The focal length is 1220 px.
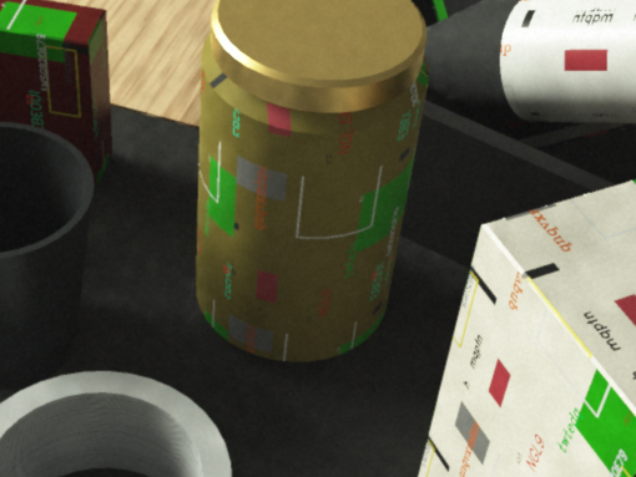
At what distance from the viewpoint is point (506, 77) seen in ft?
1.884

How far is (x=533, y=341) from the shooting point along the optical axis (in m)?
0.318

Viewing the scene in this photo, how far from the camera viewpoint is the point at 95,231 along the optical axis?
582 millimetres

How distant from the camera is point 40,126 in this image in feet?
1.906

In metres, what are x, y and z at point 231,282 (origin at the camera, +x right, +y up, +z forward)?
(-0.036, -0.018, 0.506)

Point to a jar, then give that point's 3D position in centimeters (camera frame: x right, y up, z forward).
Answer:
(306, 156), at (-0.4, 3.0, 44.6)

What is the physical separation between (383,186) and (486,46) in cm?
14.0

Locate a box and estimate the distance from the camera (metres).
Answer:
(21, 66), 0.558 metres

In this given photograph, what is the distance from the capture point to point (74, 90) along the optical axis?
0.563 meters

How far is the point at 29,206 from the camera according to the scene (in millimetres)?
516

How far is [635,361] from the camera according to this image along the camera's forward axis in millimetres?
295

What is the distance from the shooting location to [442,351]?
0.546 metres

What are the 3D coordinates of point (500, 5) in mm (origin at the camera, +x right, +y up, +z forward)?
(87, 111, 587)
